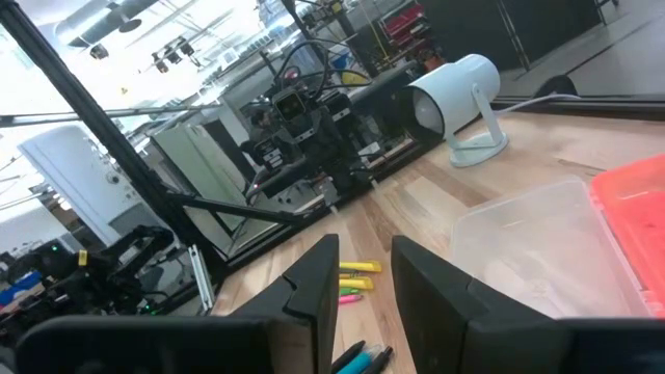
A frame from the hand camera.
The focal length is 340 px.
distance from camera to point (210, 303)?
Answer: Point (210, 303) sits about 0.70 meters away.
Estimate how far from the lens point (82, 182) is.
Answer: It's 3.44 meters away.
which is deeper point (534, 261) or point (130, 63)
Answer: Point (130, 63) sits farther back.
